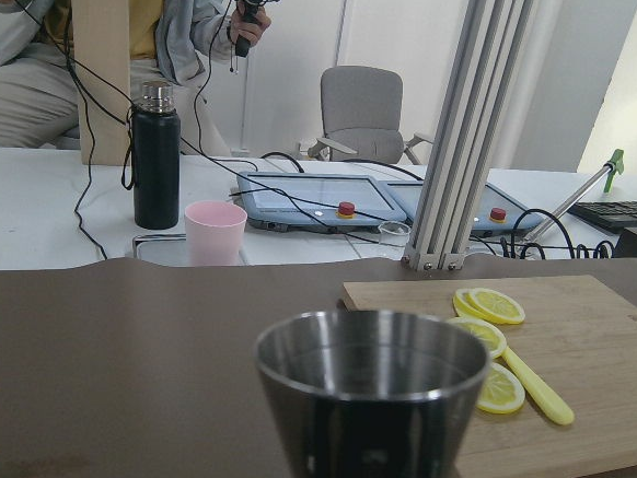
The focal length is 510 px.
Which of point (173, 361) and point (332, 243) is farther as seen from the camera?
point (332, 243)

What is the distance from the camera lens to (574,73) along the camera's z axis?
228.0 cm

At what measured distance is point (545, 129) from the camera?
2434 millimetres

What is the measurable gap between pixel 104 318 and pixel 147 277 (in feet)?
0.228

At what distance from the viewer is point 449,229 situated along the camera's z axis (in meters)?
0.580

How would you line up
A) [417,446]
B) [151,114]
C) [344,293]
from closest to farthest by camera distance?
1. [417,446]
2. [344,293]
3. [151,114]

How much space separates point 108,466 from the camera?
1.028ft

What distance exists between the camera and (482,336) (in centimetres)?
45.1

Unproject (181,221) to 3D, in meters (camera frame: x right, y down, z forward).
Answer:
(-0.233, -0.030, 0.865)

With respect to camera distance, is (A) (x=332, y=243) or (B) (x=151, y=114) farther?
(A) (x=332, y=243)

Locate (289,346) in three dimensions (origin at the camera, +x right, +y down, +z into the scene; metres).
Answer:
(-0.012, 0.045, 0.215)

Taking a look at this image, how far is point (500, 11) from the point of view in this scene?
473 millimetres

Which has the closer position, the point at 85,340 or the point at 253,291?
the point at 85,340

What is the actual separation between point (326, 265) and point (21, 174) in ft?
2.248

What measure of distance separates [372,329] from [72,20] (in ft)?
3.102

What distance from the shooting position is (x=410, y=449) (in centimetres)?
17.2

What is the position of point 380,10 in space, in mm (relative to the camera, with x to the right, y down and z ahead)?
(294, -1089, 2418)

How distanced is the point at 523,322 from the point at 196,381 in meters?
0.317

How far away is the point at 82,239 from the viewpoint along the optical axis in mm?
767

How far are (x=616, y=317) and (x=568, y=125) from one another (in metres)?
2.061

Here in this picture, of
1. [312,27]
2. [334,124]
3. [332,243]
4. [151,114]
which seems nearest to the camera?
[151,114]

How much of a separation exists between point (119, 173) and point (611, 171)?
119.4 centimetres

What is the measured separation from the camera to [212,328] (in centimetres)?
44.9
